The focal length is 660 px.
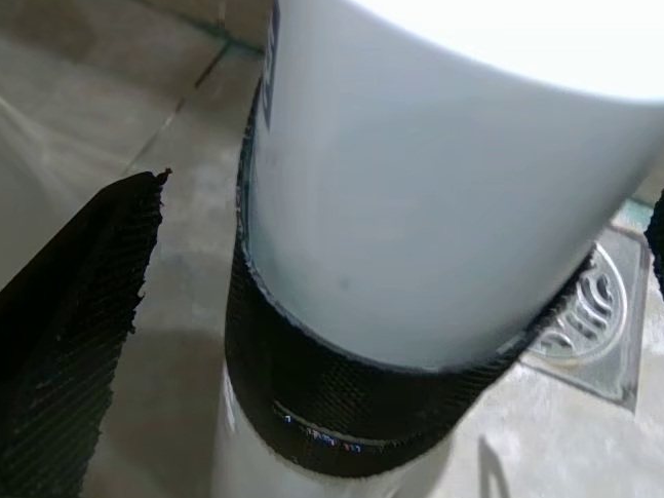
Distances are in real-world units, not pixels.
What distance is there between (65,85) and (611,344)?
0.328 meters

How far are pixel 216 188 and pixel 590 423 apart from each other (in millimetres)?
219

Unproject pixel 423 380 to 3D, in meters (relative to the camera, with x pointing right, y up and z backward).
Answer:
(0.014, -0.020, -0.103)

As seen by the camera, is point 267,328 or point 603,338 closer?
point 267,328

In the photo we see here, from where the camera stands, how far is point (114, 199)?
106 millimetres

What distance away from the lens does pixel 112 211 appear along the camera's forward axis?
4.10 inches

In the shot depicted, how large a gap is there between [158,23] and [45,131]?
108 mm

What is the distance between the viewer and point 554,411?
0.306 metres

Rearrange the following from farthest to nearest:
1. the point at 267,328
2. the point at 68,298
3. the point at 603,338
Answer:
the point at 603,338 > the point at 267,328 > the point at 68,298

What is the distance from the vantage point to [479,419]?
29.9 centimetres

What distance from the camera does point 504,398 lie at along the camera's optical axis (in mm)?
307

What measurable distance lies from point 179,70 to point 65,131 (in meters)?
0.078

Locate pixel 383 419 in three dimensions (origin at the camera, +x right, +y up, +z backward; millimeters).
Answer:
(9, -29, -113)

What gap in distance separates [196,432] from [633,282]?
23.9cm

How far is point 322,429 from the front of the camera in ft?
0.393

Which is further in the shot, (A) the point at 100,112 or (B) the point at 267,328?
(A) the point at 100,112

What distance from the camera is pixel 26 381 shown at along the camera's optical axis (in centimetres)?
7.5

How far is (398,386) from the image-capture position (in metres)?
0.104

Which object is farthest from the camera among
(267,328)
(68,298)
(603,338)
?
(603,338)

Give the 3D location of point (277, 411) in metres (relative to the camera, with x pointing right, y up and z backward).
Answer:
(-0.010, -0.030, -0.123)

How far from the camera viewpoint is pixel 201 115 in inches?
14.88

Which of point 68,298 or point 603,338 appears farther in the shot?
point 603,338
